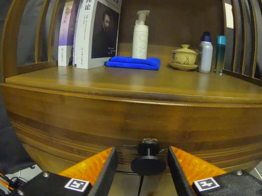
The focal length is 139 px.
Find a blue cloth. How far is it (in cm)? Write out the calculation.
Location: (133, 63)
Edges: (108, 60), (160, 64)
Size in pixels = √((160 - 108)² + (64 - 60)²) = 52 px
True size ≈ 13.3 cm
Distance from the camera = focal length · true size / size in pixels = 139 · 13.3 / 52 = 35.6 cm
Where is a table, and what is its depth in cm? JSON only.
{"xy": [137, 86], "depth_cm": 17.3}
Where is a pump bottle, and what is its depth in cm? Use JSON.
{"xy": [140, 36], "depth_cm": 36.0}
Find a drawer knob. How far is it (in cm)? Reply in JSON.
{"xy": [148, 158], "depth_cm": 11.4}
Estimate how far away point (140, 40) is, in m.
0.364
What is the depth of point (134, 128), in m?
0.155
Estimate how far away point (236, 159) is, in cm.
16.7
